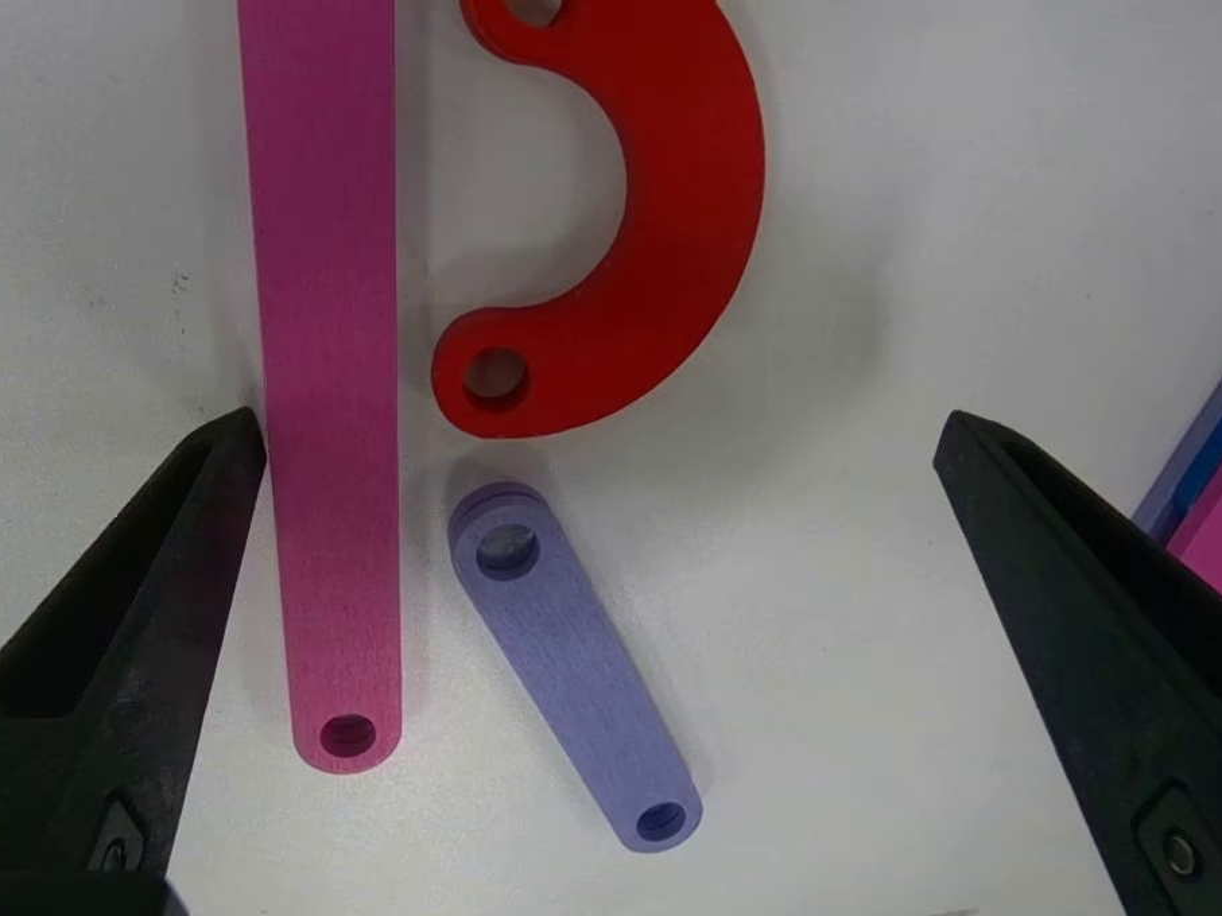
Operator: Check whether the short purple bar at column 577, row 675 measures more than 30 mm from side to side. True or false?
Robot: False.
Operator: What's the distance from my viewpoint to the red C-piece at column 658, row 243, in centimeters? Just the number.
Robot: 12
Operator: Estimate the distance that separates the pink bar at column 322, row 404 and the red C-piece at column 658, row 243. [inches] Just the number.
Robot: 2
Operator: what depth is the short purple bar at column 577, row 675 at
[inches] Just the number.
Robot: 6
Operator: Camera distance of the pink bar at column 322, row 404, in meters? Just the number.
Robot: 0.12
